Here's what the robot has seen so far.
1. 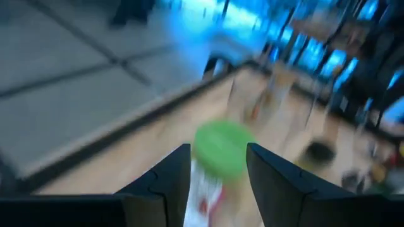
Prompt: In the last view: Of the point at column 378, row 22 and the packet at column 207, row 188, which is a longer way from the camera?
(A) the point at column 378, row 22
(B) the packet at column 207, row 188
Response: A

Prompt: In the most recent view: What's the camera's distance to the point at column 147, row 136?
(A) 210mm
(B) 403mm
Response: B

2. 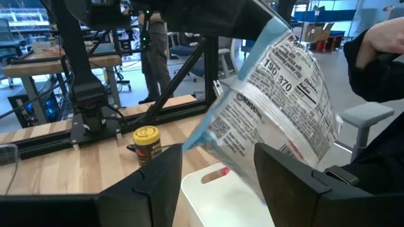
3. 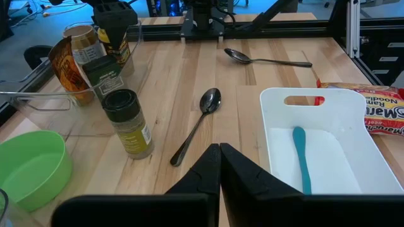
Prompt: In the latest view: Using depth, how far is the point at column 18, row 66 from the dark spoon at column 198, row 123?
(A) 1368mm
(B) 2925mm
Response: B

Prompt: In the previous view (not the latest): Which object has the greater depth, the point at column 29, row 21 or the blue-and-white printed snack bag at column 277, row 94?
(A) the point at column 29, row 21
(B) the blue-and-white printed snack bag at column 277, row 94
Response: A

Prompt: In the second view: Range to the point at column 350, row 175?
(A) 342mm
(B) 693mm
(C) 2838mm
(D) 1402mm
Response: A

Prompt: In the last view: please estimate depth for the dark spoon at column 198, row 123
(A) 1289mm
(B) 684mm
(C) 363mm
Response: C

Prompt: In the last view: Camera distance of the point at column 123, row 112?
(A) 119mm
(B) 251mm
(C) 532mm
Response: B

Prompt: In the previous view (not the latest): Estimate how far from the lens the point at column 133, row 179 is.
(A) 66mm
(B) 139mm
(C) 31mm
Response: A

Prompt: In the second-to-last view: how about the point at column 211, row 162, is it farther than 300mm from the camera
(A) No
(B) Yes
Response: B

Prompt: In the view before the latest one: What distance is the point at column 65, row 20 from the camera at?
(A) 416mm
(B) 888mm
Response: A

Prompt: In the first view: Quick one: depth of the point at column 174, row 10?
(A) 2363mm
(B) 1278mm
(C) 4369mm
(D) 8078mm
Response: C

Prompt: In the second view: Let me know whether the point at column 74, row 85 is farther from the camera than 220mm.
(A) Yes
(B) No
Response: A

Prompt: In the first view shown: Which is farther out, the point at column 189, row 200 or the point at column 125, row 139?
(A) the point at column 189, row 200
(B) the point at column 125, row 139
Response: B

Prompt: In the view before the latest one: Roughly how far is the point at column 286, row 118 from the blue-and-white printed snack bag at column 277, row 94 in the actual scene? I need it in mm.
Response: 18mm

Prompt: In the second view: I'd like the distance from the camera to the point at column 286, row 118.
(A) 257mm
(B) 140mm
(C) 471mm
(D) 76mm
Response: B

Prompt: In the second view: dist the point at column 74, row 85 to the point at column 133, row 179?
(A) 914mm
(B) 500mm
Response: B

